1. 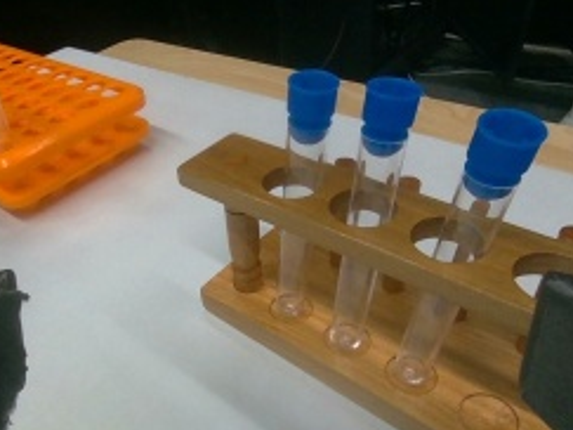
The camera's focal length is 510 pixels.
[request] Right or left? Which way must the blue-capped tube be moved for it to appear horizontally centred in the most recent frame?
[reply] left
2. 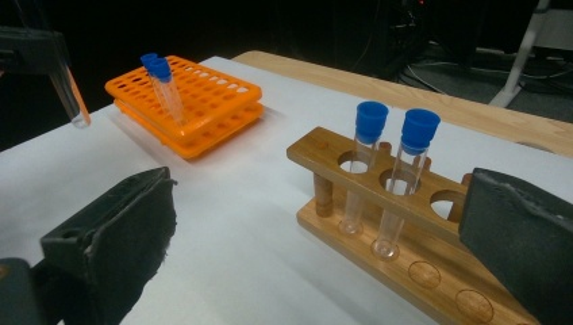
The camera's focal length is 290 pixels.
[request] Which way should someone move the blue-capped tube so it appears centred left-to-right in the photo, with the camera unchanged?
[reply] left
